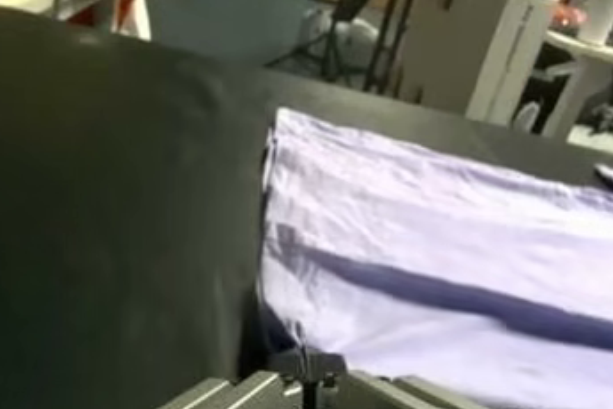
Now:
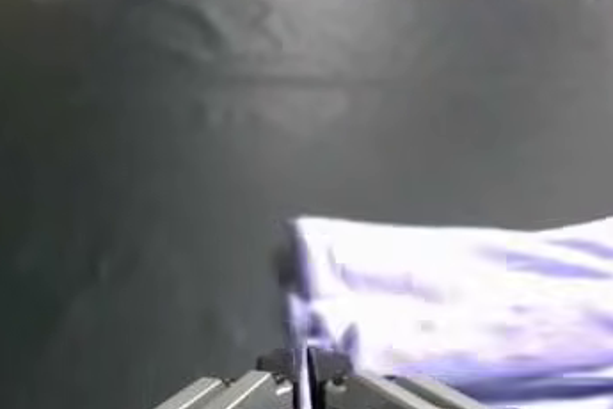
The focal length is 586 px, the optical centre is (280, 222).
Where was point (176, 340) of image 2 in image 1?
[59, 330]
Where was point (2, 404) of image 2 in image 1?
out of view
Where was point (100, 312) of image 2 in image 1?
out of view
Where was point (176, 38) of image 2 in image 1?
[176, 97]
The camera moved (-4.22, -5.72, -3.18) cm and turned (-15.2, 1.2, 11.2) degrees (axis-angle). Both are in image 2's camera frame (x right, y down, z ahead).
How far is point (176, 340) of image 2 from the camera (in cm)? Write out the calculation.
Match in image 1: (59, 330)
Lens distortion: small
Corrected for the turn = (59, 330) rotated by (15.2, -1.2, -11.2) degrees = (60, 216)
Parallax in y = 216 - 340 = -124 px
Pixels from centre = 216 - 222 = -6 px
Depth = (focal length * move down - pixels from centre * move ahead) / parallax = (586 * (-5.72) - (-6) * (-3.18)) / (-124) = (-3351.92 - 19.08) / (-124) = -3371 / (-124) = 27.2 cm
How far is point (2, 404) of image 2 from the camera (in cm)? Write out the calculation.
Match in image 1: out of view, so can't triangulate
Depth by eye: about 24.3 cm
